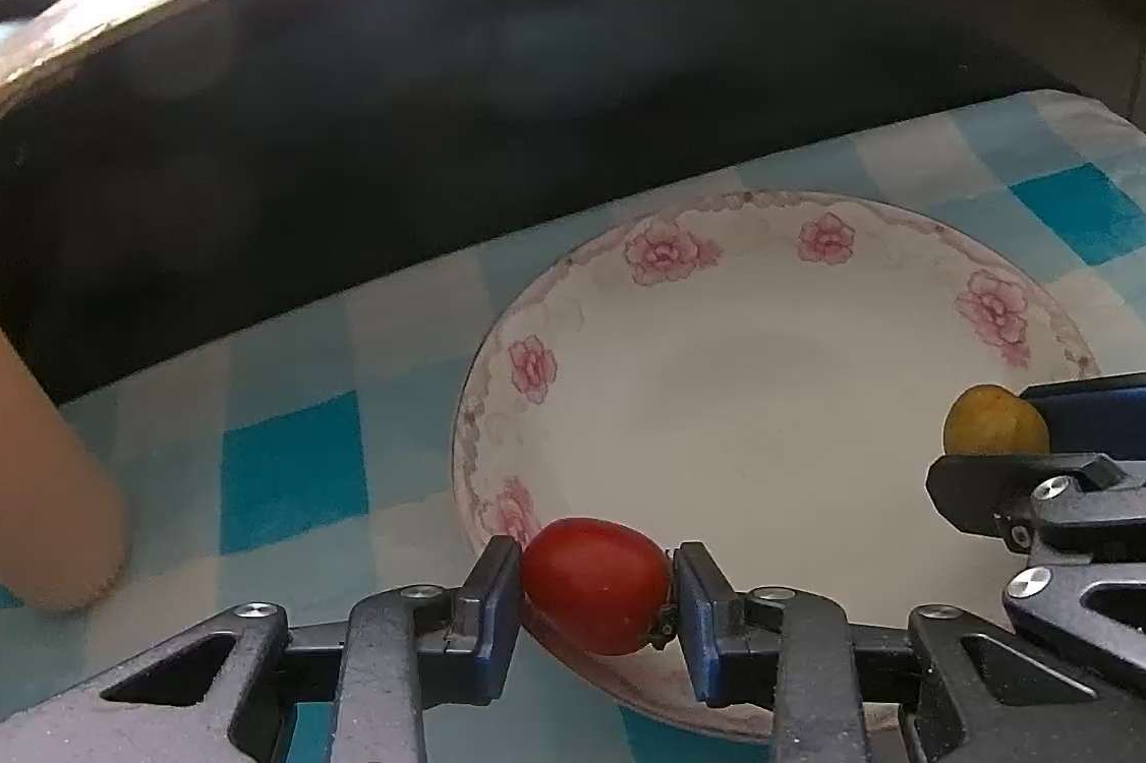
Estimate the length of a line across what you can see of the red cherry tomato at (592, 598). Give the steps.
Physical size ≈ 2.5 cm
Edge pixels: (582, 650), (608, 522)
Apparent size = √((608 − 582)² + (650 − 522)²) = 131 px
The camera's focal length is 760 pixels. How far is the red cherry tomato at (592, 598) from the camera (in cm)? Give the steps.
Depth = focal length × physical size ÷ apparent size = 760 × 2.5 ÷ 131 = 14.5 cm
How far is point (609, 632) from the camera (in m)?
0.13
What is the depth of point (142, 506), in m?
0.24
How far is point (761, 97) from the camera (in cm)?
28.3
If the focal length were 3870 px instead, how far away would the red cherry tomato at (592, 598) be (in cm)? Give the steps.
Depth = focal length × physical size ÷ apparent size = 3870 × 2.5 ÷ 131 = 73.9 cm
